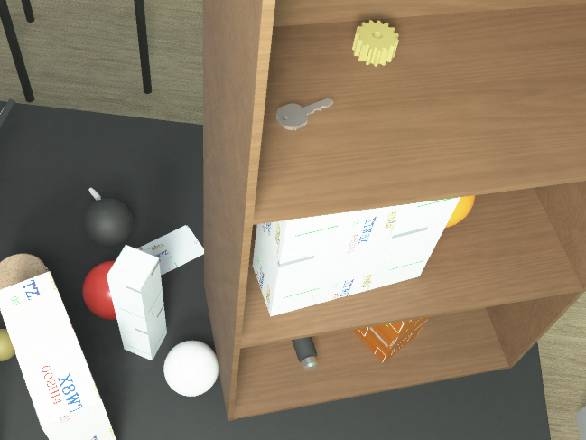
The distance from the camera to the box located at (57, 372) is 69 centimetres.
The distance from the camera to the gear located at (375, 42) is 58 centimetres.
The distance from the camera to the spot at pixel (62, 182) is 103 centimetres.
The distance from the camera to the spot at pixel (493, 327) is 97 centimetres.
